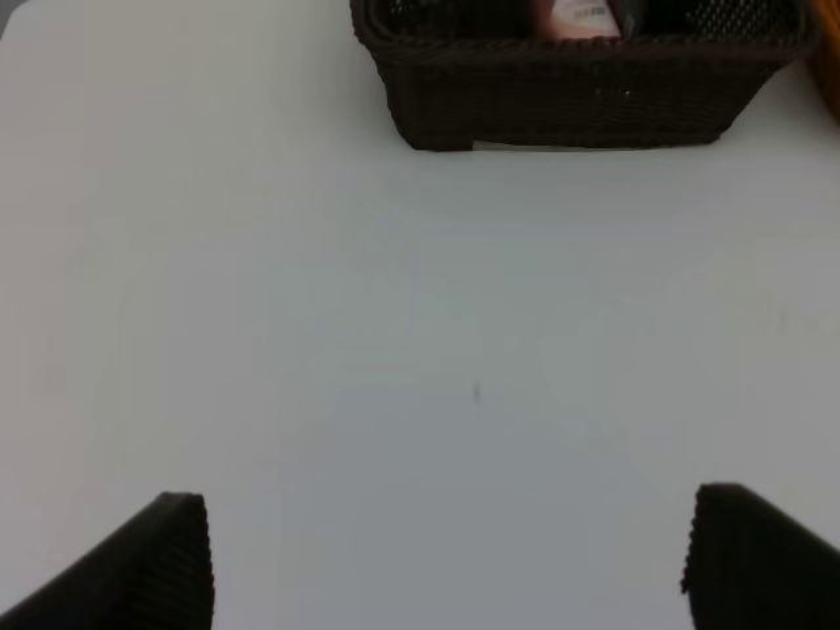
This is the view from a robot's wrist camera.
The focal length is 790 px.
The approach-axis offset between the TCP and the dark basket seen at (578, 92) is 43.8 cm.
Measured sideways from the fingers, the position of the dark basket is 9.8 cm right.
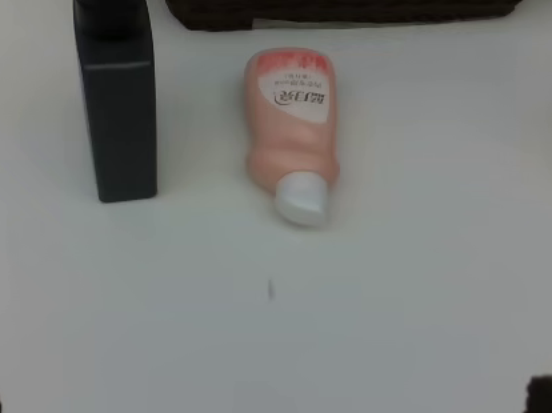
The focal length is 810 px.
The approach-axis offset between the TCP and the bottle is 26.7 cm.
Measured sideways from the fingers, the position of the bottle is 5.7 cm left.
